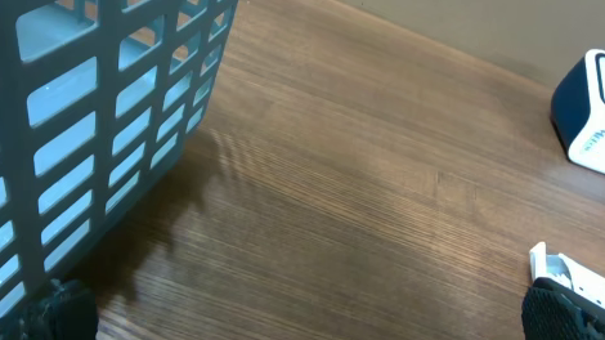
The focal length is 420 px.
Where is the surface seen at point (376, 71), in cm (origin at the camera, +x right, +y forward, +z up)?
(8.4, 46.9, 11.2)

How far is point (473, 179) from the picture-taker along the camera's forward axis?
380mm

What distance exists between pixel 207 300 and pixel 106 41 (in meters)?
0.157

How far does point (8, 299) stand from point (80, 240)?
0.130 ft

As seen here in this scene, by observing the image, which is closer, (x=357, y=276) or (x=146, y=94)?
(x=146, y=94)

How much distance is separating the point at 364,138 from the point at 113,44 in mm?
272

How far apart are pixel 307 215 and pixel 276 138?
7.9 centimetres

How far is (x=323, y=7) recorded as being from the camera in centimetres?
54.6

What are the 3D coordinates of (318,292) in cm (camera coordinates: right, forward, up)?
(1.0, 26.0, -7.6)

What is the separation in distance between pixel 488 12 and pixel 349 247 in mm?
419

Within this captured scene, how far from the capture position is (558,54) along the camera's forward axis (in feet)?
1.794

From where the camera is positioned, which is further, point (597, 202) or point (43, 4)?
point (597, 202)

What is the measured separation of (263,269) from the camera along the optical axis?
0.856 ft

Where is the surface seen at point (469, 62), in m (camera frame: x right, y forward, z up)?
(0.226, 0.554, 0.146)

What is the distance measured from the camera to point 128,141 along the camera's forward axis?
0.189 m

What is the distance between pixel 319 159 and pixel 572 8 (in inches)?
16.29

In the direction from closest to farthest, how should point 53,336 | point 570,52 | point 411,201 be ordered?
1. point 53,336
2. point 411,201
3. point 570,52

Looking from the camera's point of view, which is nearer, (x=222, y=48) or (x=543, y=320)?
(x=543, y=320)

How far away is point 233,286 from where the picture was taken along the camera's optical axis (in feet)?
0.815

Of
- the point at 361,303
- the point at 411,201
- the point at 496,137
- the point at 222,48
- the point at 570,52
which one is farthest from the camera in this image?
the point at 570,52

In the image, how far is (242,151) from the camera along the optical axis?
0.324 m

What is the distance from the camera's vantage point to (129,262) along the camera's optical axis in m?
0.241

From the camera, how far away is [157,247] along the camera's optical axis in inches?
9.89
